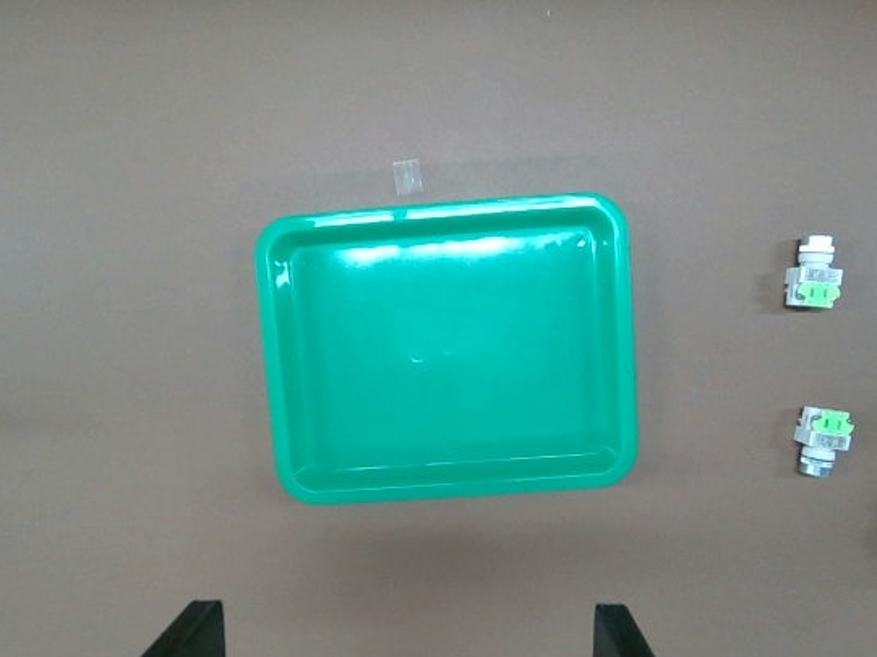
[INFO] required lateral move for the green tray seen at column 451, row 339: Right.
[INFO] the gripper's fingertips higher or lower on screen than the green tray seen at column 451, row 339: Lower.
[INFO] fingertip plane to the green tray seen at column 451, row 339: 43.3cm.
